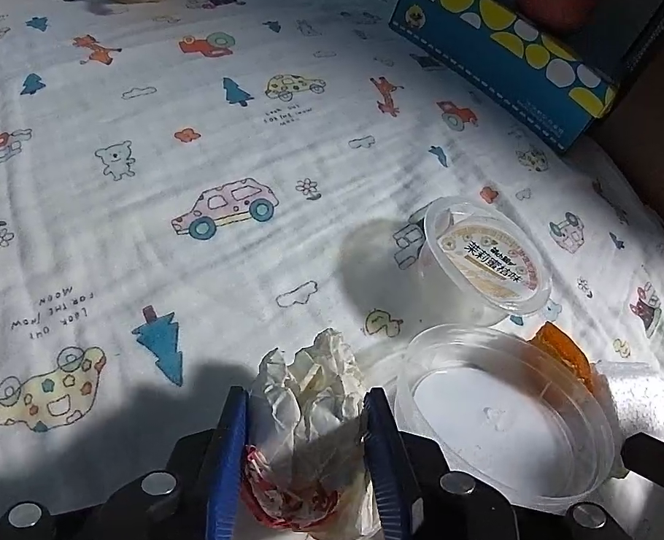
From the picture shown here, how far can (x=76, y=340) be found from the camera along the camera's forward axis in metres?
0.144

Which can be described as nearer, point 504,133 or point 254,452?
point 254,452

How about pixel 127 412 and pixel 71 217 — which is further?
pixel 71 217

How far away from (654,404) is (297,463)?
20.4 centimetres

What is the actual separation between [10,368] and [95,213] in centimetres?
7.9

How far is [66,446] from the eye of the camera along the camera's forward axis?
12.2 centimetres

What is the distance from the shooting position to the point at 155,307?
16.4 cm

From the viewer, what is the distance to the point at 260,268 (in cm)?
19.1

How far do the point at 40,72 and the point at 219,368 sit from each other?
22.3 centimetres

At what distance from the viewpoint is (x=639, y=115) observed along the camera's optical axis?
34.8 cm

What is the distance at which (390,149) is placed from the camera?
27.3 cm

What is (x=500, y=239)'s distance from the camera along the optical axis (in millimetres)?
216

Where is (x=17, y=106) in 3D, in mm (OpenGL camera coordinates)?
(-176, 96, -198)

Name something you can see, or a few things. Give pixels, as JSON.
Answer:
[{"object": "clear tub", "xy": [505, 418]}]

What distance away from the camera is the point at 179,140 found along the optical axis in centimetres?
22.0

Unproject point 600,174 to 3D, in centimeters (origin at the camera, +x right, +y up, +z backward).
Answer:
(25.9, 9.3, -37.0)

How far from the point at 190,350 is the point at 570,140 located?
359mm

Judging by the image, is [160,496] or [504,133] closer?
[160,496]
